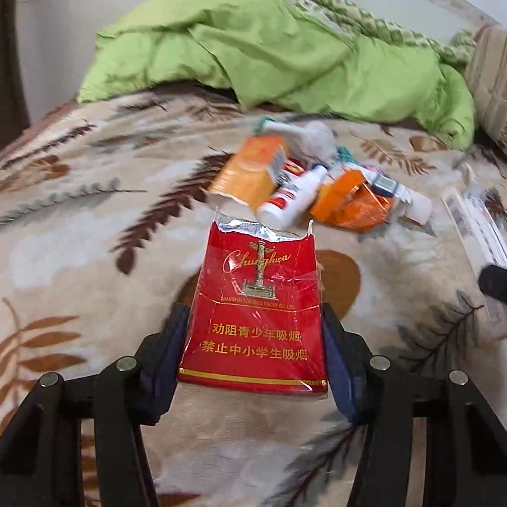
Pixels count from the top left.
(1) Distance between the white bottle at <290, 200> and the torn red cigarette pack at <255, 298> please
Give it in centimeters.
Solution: 15.3cm
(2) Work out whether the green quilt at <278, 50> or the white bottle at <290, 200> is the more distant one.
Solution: the green quilt
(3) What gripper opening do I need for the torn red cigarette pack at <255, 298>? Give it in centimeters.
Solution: 5.1cm
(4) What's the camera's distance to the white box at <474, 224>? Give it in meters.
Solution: 0.139m
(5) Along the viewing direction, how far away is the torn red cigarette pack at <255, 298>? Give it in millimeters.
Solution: 107mm
